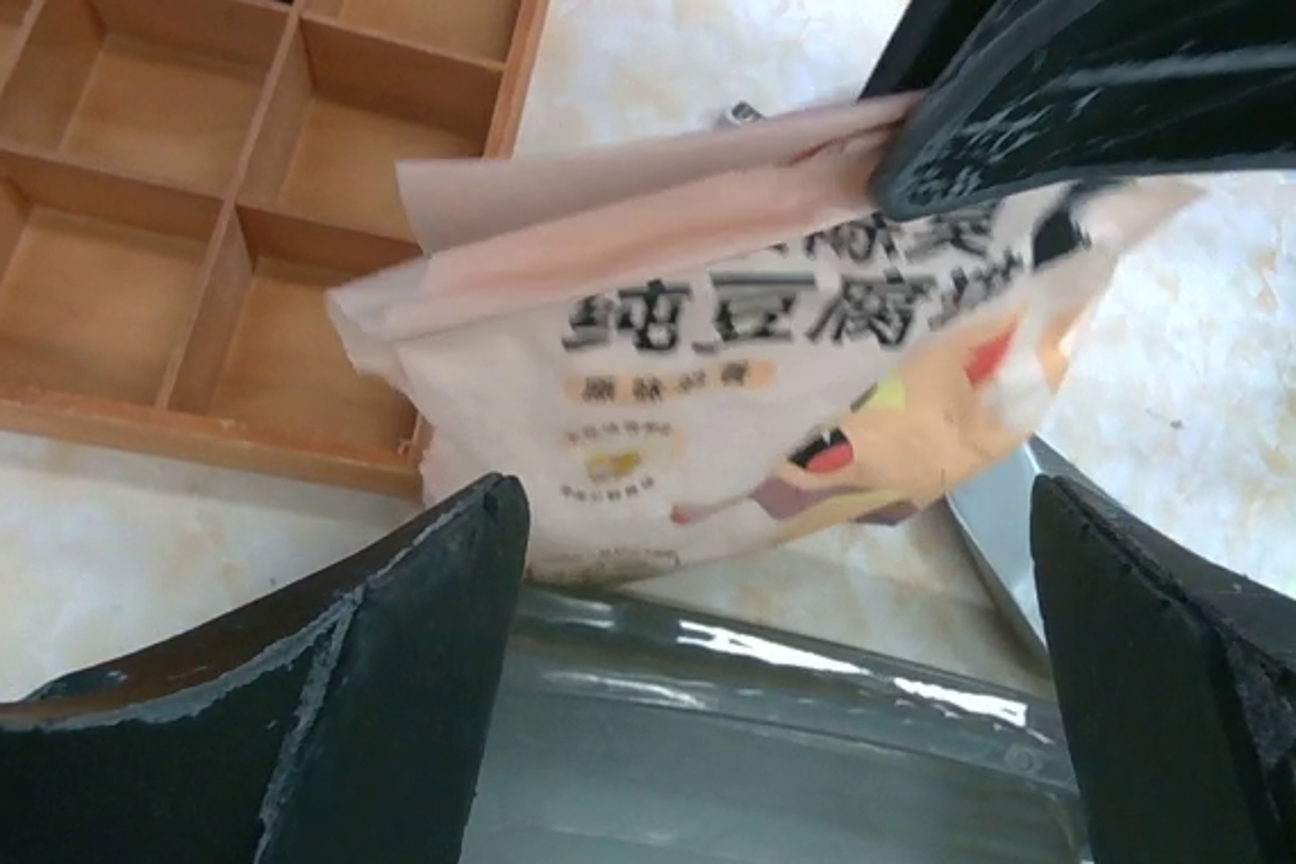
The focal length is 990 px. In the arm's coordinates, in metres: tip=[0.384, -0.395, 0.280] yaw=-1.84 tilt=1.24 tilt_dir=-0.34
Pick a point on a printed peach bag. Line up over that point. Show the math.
Printed peach bag: at (803, 333)
Spot straight below the gripper: (665, 630)
Offset right in the image ≈ 0.015 m
Offset up in the image ≈ 0.048 m
Image right, in the arm's axes = (cos(yaw), sin(yaw)) = (cos(-1.84), sin(-1.84)) = (-0.266, -0.964)
Image up, in the arm's axes = (-sin(yaw), cos(yaw)) = (0.964, -0.266)
Move = offset right · image right + offset up · image up = 0.015 · (-0.266, -0.964) + 0.048 · (0.964, -0.266) = (0.042, -0.027) m
Goal = tip + move = (0.384, -0.395) + (0.042, -0.027) = (0.426, -0.422) m
Length of the move = √(0.042² + (-0.027)²) = 0.050 m
Already lined up (within 0.02 m)? 0.050 ≥ 0.02, so no
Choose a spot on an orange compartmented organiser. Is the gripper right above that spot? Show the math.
Orange compartmented organiser: at (5, 185)
Spot straight below the gripper: (665, 630)
Offset right in the image ≈ -0.246 m
Offset up in the image ≈ 0.159 m
Image right, in the arm's axes = (cos(yaw), sin(yaw)) = (cos(-1.84), sin(-1.84)) = (-0.266, -0.964)
Image up, in the arm's axes = (-sin(yaw), cos(yaw)) = (0.964, -0.266)
Move = offset right · image right + offset up · image up = -0.246 · (-0.266, -0.964) + 0.159 · (0.964, -0.266) = (0.219, 0.195) m
Goal = tip + move = (0.384, -0.395) + (0.219, 0.195) = (0.603, -0.200) m
Length of the move = √(0.219² + 0.195²) = 0.293 m
Lined up (within 0.02 m)? 0.293 ≥ 0.02, so no
